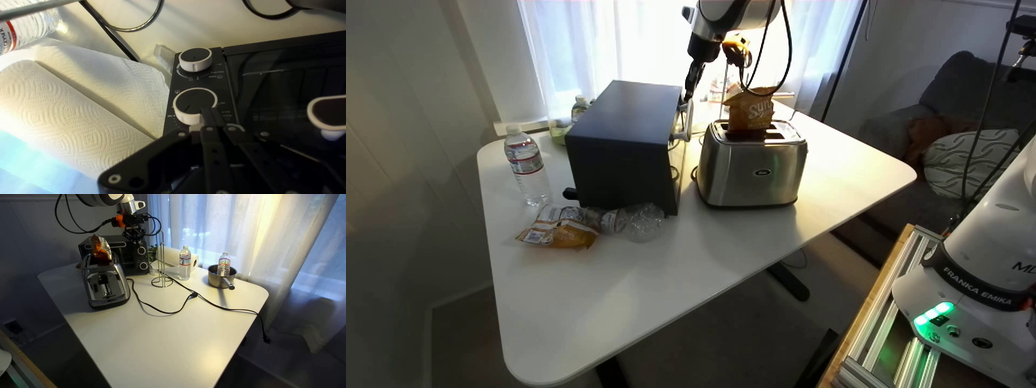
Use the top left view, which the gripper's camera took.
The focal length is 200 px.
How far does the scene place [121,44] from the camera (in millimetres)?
313

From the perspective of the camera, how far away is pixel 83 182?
40.1cm

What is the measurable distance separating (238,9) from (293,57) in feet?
0.317

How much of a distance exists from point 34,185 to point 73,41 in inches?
11.99

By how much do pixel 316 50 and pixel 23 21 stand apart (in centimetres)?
36.4

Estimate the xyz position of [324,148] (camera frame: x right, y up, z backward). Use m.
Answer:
(0.111, -0.037, -0.146)

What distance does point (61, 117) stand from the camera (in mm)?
319

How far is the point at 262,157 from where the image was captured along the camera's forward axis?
92mm

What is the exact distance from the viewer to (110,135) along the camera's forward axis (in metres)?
0.334

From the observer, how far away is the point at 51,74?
0.349 m

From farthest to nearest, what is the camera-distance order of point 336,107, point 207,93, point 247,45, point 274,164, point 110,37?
1. point 110,37
2. point 247,45
3. point 207,93
4. point 336,107
5. point 274,164

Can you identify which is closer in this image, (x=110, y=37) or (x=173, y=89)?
(x=173, y=89)

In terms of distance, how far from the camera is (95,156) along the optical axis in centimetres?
32.5

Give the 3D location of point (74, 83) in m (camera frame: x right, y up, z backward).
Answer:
(-0.180, 0.027, -0.357)

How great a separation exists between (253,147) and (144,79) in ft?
0.830

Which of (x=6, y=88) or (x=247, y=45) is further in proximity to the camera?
(x=6, y=88)

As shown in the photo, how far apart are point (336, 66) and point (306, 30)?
0.075 m

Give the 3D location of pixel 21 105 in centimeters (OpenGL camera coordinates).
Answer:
(-23.7, -1.0, -31.0)

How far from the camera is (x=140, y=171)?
90 millimetres

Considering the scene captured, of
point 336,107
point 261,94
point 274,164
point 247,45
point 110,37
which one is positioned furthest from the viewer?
point 110,37

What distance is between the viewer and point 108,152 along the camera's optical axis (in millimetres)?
329

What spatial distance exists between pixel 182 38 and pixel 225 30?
0.065m

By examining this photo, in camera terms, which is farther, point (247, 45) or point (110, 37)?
point (110, 37)
